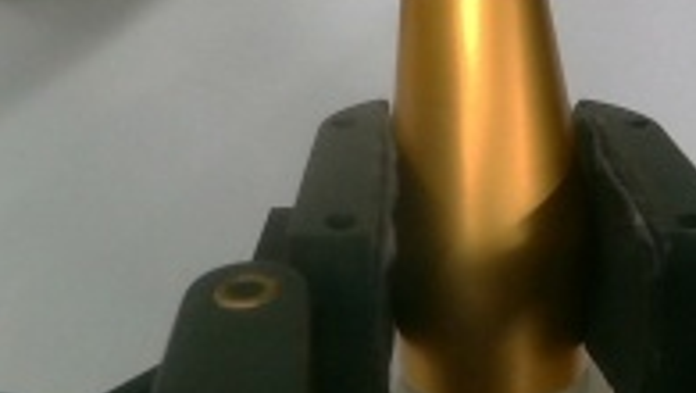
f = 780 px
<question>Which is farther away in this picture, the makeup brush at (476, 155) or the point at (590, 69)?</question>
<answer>point at (590, 69)</answer>
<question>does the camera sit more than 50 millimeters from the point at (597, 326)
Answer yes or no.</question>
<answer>yes</answer>
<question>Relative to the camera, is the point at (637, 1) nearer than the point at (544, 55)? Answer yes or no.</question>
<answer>no</answer>
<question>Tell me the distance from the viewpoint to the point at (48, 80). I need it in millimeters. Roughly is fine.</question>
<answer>186</answer>
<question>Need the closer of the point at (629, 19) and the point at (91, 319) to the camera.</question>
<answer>point at (91, 319)</answer>
